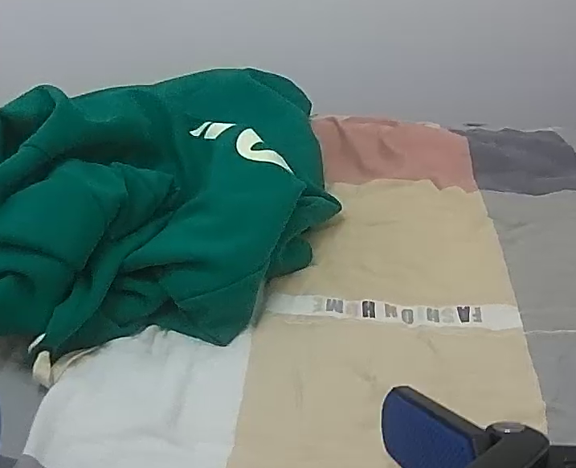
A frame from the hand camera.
**Question:** Looking at this photo, is point (12, 60) or point (60, 107) farther from where the picture was taken? Tell me briefly.
**Answer:** I think point (12, 60).

**Question:** distance camera point (232, 453)
Tell me briefly.
**Answer:** It's roughly 0.38 m from the lens.

**Question:** What's the z-distance of point (407, 7) from the camera? Tell me briefly.
**Answer:** Close to 1.61 m.

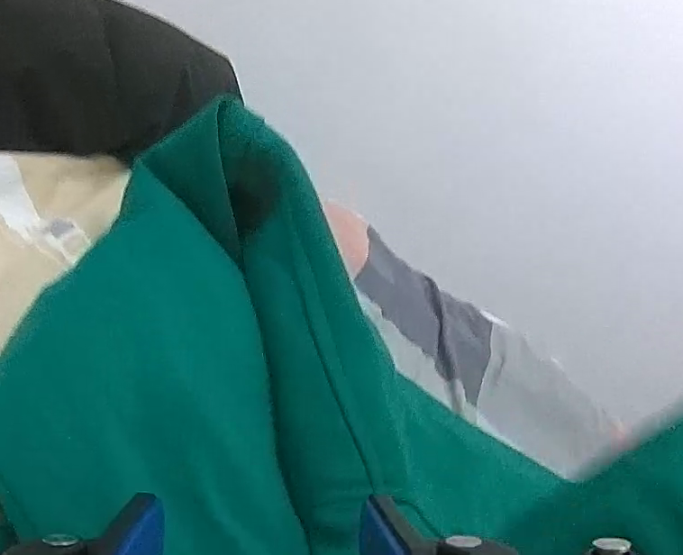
**Question:** Looking at this photo, is point (333, 191) or point (365, 419) farther from where the picture was taken? Tell me briefly.
**Answer:** I think point (333, 191).

**Question:** distance camera point (290, 375)
Tell me briefly.
**Answer:** It's roughly 0.29 m from the lens.

**Question:** What's the z-distance of point (637, 287) from the camera? Tell me briefly.
**Answer:** Close to 1.61 m.

